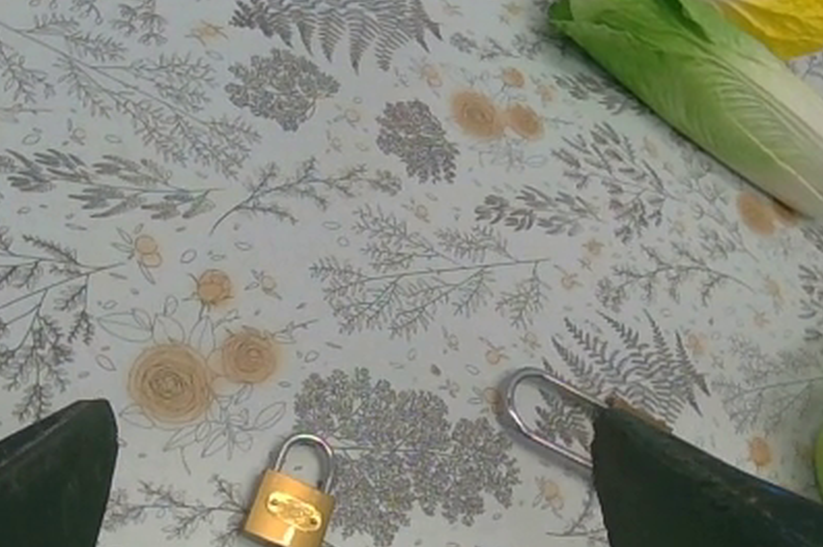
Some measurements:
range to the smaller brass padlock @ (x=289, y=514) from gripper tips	22.5 cm
